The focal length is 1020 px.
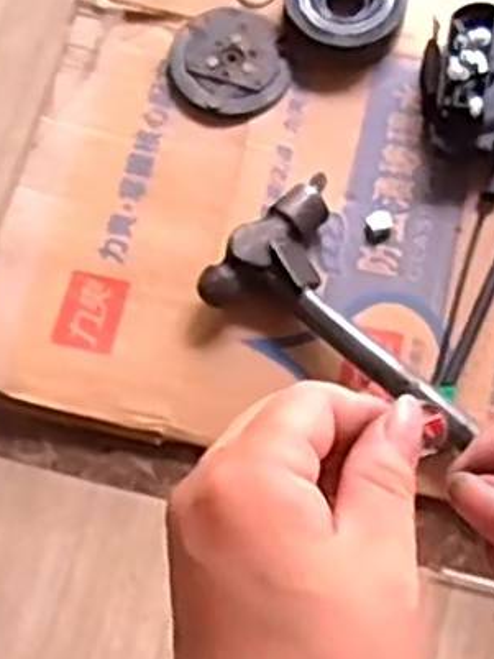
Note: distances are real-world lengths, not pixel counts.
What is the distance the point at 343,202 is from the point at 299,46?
14.6 centimetres

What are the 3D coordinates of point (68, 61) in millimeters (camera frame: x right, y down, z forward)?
(-154, -232, 882)

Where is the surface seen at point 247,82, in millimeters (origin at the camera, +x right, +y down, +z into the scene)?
(0, -209, 854)

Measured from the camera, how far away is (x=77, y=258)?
0.817 metres

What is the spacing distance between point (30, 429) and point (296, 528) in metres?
0.555

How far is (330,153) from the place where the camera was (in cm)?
84.1

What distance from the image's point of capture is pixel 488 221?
0.810 m

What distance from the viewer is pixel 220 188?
2.734 feet

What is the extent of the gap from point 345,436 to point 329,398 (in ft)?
0.044

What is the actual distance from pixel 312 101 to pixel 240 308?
198 millimetres

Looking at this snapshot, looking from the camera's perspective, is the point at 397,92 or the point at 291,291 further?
the point at 397,92

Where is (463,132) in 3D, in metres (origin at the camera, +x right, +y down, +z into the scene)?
(0.171, -0.155, 0.788)

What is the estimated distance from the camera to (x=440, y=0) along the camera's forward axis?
883 millimetres

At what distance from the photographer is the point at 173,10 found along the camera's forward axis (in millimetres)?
884

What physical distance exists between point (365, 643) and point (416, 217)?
58.2cm

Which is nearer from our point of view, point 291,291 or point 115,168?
point 291,291

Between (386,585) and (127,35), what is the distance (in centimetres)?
69.8

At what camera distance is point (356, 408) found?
31.4 centimetres

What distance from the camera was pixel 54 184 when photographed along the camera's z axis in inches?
33.17

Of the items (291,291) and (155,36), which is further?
(155,36)

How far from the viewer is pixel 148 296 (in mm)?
807
